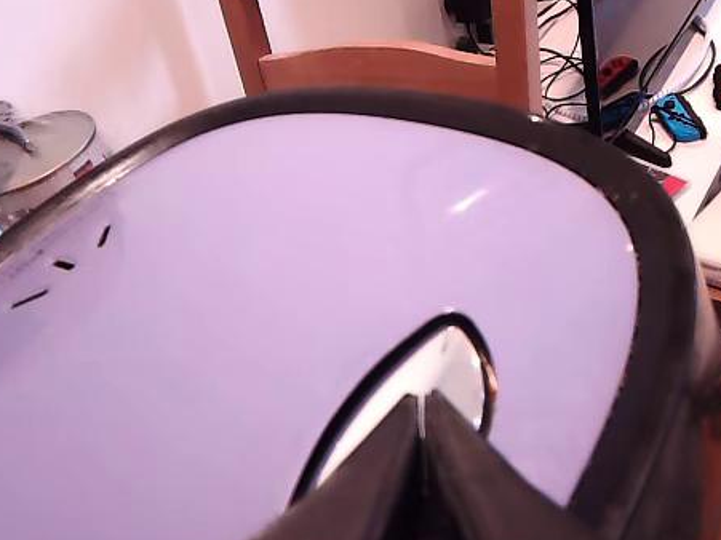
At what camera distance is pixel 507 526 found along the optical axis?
0.279 ft

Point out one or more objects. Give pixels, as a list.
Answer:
- lid [275, 313]
- metal button [445, 377]

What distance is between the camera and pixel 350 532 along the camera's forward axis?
3.36 inches

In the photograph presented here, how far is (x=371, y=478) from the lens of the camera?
0.325 feet

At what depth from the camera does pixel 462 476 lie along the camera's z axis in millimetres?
98

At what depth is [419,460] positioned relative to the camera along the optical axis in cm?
11.5

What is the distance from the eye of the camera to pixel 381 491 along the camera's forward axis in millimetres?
96

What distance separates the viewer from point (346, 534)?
0.278 feet
